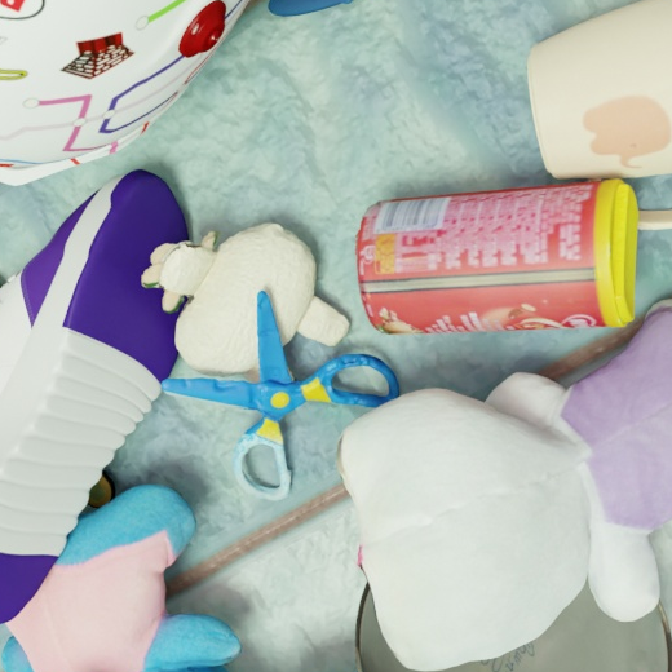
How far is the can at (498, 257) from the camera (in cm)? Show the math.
Endpoints: (357, 264), (636, 251)
True size ~ 13.2 cm
Size in the image = sqrt((636 - 357)**2 + (264 - 251)**2) = 279 px
Focal length ~ 1190 px
Depth = focal length * true size / size in the image = 1190 * 13.2 / 279 = 56.3 cm
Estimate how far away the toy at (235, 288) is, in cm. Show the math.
Endpoints: (162, 309), (313, 252)
True size ~ 8.2 cm
Size in the image = sqrt((313 - 162)**2 + (309 - 252)**2) = 161 px
Depth = focal length * true size / size in the image = 1190 * 8.2 / 161 = 60.6 cm
